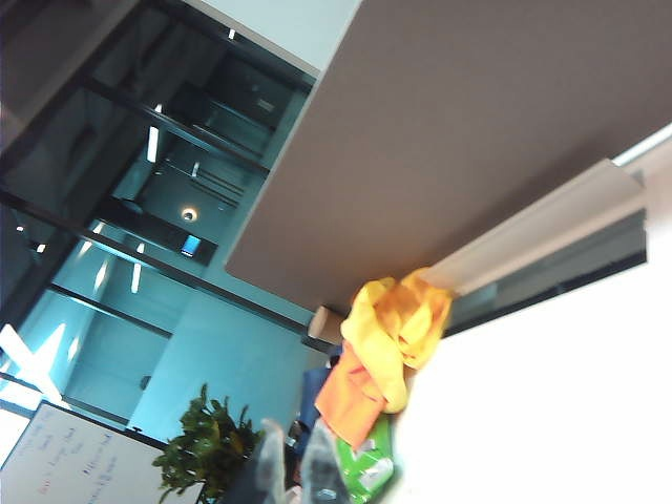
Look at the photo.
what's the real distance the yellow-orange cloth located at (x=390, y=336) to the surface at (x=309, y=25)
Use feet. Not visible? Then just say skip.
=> 5 feet
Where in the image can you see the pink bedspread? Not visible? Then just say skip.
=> skip
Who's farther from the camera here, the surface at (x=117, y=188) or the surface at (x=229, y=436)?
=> the surface at (x=117, y=188)
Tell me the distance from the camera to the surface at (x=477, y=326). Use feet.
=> 2 feet
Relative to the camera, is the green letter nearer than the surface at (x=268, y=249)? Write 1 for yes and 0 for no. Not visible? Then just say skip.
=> skip
